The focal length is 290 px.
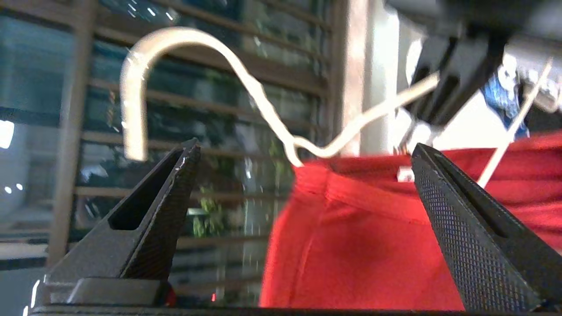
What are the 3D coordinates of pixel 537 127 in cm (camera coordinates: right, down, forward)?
(52.2, -7.1, 57.4)

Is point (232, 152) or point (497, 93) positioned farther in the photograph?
point (232, 152)

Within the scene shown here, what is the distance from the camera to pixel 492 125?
1.972 feet

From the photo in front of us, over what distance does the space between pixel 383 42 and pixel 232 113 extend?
0.657 m

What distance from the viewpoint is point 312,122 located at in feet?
3.497

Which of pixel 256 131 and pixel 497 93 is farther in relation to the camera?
pixel 256 131

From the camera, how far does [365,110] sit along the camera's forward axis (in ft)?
3.330

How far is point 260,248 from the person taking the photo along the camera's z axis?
96.7 cm

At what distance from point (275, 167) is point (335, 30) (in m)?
0.574

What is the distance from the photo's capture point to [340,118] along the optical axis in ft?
3.493

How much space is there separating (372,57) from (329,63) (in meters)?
0.154

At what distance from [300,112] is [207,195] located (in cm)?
44.7

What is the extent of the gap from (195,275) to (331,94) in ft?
2.534

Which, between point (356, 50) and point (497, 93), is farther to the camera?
point (356, 50)

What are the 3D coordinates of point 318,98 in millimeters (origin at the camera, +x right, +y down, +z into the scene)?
(143, -243, 1088)

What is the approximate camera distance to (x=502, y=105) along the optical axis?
1.869ft

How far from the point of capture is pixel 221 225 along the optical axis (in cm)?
90.5

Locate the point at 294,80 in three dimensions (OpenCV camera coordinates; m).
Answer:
(0.047, -0.286, 1.010)

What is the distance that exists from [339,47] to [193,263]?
2.998ft

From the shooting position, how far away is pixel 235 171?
931 mm

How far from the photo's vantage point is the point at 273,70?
96.8 cm
